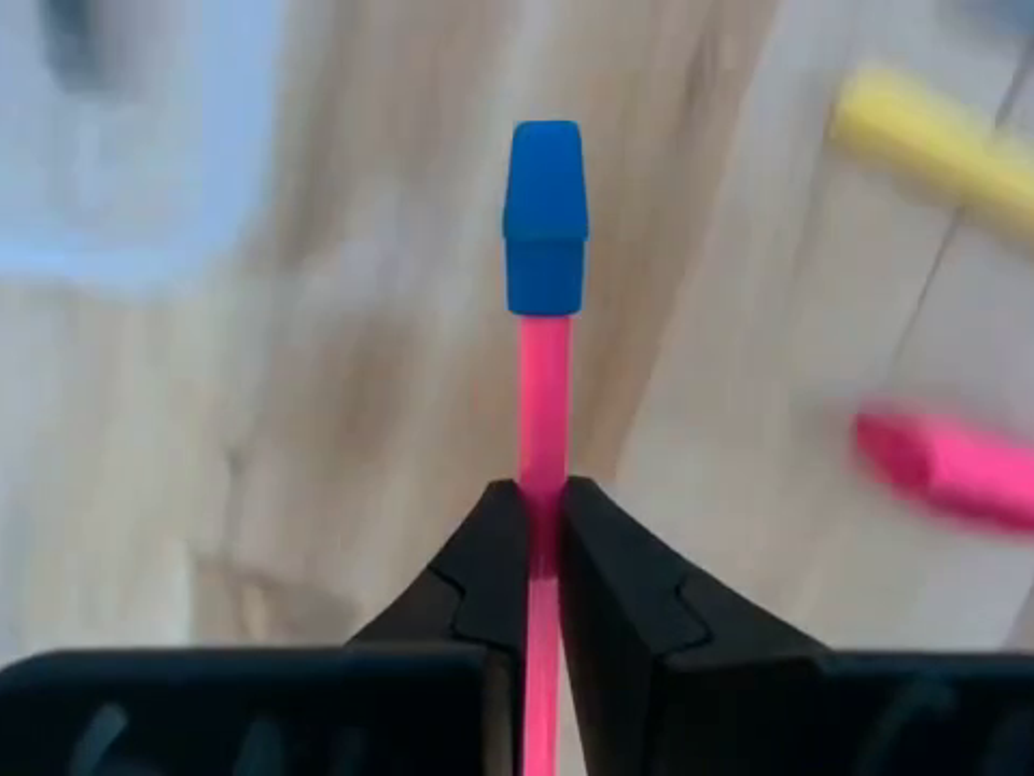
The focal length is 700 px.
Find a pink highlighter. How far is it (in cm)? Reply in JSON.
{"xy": [1007, 486], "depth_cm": 13.1}
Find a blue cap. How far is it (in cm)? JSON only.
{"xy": [548, 201], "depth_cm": 8.7}
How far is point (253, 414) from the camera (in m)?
0.151
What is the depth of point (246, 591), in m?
0.159
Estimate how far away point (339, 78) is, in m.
0.135
